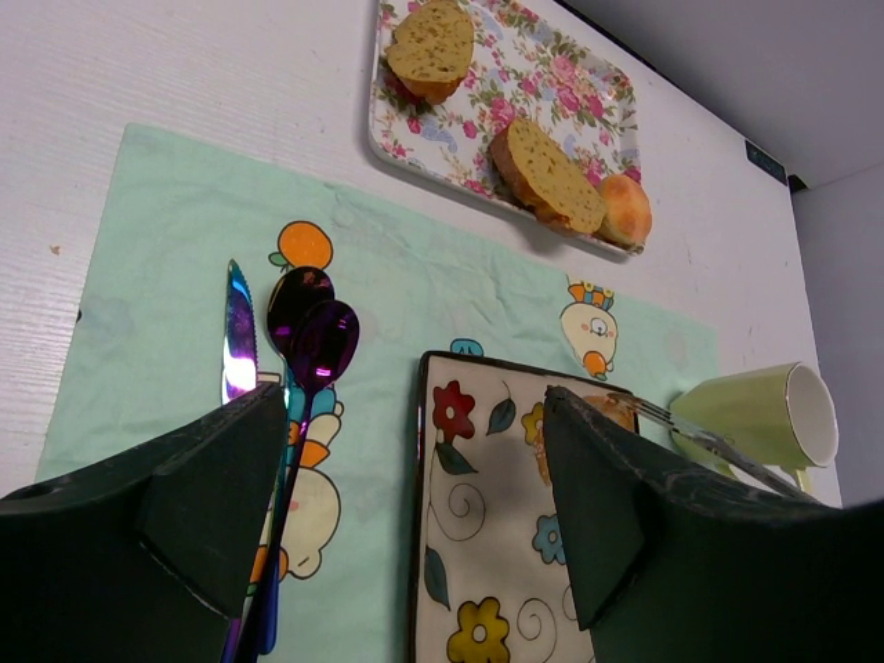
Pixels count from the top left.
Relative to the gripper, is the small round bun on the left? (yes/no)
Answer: no
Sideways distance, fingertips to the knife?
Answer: left by 4 in
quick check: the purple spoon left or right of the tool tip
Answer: left
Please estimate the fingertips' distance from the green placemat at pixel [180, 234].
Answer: 9 in
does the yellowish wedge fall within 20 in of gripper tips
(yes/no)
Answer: yes
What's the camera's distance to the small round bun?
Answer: 19 in
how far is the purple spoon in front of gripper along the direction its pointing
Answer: 4 in
